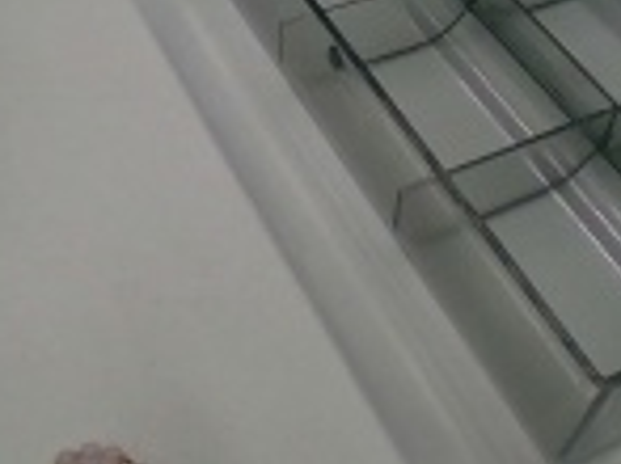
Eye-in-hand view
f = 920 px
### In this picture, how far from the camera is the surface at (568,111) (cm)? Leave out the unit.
24.0

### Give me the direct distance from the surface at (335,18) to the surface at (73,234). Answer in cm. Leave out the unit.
8.6

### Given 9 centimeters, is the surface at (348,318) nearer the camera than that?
no

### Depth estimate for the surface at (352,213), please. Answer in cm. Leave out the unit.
22.7

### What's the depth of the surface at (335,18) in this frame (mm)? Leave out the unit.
237

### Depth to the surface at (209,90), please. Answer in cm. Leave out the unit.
24.8

